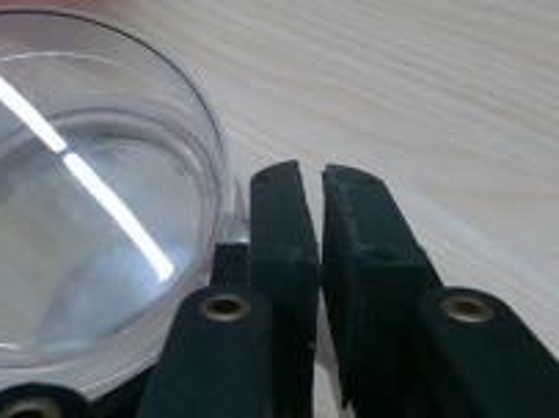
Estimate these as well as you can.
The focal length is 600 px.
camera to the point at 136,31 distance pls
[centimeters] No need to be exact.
30 centimeters
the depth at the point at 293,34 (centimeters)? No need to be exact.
29 centimeters
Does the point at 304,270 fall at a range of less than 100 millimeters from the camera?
Yes
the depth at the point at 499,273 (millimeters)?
219 millimeters
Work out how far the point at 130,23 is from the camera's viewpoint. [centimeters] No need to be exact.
30 centimeters
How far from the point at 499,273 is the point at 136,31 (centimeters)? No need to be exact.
21 centimeters
